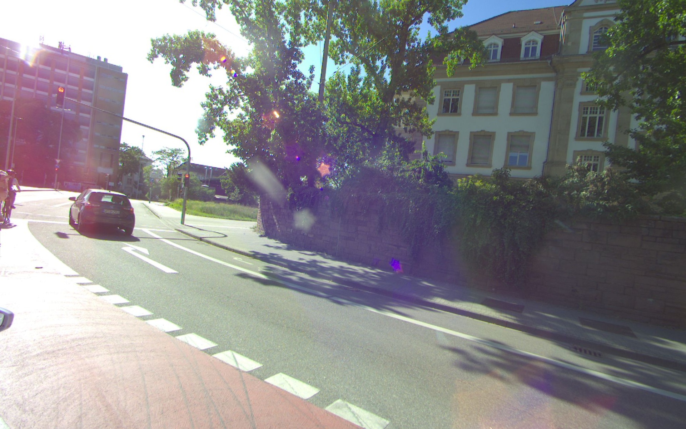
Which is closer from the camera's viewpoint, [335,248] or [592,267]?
[592,267]

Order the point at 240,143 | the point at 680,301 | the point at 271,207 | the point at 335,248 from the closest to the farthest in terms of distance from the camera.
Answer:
the point at 680,301, the point at 335,248, the point at 271,207, the point at 240,143

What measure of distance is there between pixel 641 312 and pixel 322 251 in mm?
10098

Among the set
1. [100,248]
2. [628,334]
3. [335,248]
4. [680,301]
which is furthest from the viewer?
[335,248]

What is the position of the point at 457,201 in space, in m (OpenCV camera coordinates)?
(3.33, -0.64, 10.44)

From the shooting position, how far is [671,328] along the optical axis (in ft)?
25.7

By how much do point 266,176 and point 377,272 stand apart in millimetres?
12050

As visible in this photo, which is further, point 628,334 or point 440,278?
point 440,278

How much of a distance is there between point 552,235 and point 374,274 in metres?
4.90

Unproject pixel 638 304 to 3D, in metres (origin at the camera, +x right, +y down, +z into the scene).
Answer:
(6.80, 1.78, 8.16)

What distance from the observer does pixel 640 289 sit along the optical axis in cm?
814

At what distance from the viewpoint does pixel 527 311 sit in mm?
8040

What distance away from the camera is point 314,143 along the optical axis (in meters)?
16.6

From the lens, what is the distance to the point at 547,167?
27.8 meters

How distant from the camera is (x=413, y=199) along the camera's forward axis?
1133cm

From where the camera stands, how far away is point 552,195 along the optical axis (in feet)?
31.0

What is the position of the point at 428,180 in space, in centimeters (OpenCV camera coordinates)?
(355, -179, 1485)

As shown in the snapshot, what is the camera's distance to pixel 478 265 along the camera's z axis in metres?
9.85

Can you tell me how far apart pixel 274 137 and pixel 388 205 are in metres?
7.65

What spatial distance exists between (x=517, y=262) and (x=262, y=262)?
7.64 m

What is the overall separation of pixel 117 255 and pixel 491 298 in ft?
31.2

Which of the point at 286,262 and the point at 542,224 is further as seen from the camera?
the point at 286,262

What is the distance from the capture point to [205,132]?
1694 centimetres
